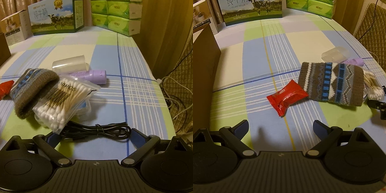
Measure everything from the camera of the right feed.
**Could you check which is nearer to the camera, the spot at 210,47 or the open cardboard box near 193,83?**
the open cardboard box near 193,83

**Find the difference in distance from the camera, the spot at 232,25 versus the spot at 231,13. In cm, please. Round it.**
5 cm

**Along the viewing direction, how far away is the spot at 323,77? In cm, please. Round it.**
21 cm

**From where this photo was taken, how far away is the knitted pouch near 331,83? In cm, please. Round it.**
20 cm

